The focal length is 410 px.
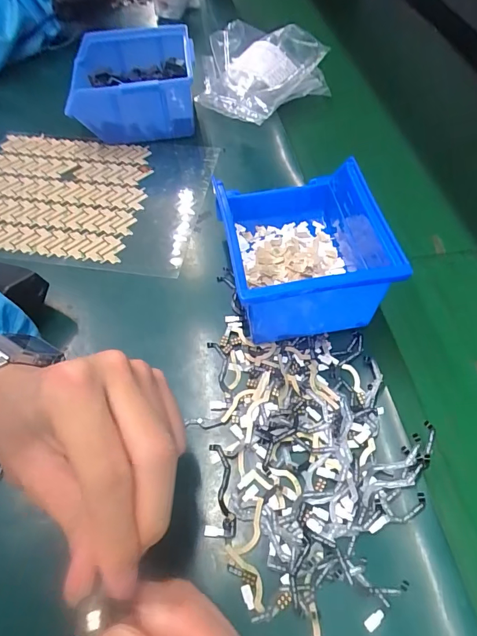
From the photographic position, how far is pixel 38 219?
38.9 cm

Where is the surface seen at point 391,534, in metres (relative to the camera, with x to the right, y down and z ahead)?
(0.086, 0.122, 0.232)

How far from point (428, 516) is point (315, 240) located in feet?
0.73

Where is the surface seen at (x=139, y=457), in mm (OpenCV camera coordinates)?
(-40, 57, 166)

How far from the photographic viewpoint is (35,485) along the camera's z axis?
0.595ft

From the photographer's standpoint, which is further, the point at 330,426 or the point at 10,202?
the point at 10,202

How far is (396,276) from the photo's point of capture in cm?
24.9

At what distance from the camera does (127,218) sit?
1.269 ft

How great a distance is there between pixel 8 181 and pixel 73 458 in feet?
1.22

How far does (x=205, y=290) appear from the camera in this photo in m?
0.34

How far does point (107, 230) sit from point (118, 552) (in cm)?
29.0

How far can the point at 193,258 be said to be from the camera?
14.21 inches

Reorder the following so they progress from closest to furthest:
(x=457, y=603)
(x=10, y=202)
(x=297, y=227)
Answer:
(x=457, y=603), (x=297, y=227), (x=10, y=202)

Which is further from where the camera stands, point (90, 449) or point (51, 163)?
point (51, 163)

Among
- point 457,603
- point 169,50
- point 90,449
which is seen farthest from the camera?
point 169,50

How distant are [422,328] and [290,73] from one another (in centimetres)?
35.1

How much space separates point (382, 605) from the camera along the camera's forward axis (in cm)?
21.5

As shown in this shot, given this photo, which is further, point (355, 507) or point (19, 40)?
point (19, 40)

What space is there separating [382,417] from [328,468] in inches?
1.96

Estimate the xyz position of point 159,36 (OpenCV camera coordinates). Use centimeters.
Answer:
(-9.0, -32.0, 46.6)

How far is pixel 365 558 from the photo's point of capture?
0.743 feet

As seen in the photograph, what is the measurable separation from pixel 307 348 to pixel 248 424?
70mm

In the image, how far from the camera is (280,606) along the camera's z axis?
0.22 meters
